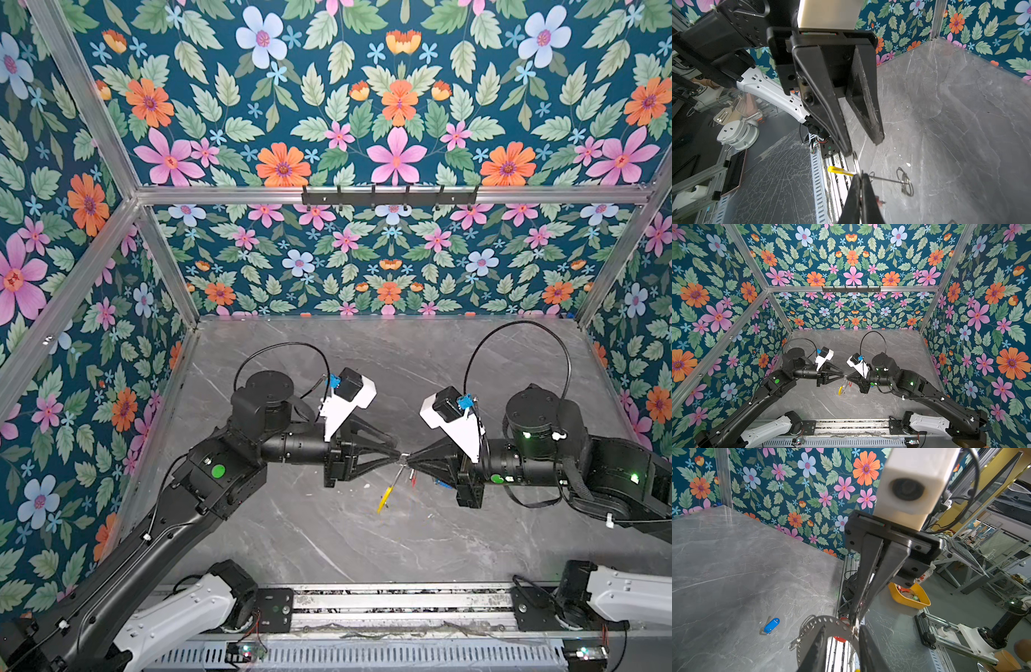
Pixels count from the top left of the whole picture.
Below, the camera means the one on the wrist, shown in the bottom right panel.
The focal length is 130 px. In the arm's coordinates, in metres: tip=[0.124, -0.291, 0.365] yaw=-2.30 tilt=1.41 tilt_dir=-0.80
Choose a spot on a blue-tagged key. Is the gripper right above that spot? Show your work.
Blue-tagged key: pixel (771, 625)
Spot straight below the gripper: (841, 635)
Offset right in the picture ≈ -0.091 m
Offset up in the picture ≈ 0.156 m
Picture right, in the arm's axes = (cos(yaw), sin(yaw)) = (cos(-2.30), sin(-2.30)) = (-0.666, -0.746)
Picture up, in the arm's axes = (-sin(yaw), cos(yaw)) = (0.746, -0.666)
Move = offset right × picture right + offset up × picture up = -0.091 × (-0.666, -0.746) + 0.156 × (0.746, -0.666) = (0.177, -0.036) m
Target = tip + move = (0.124, -0.291) + (0.177, -0.036) = (0.301, -0.327) m
Distance to move = √(0.177² + (-0.036)²) = 0.181 m
Lined up (within 0.02 m)? 0.181 ≥ 0.02, so no
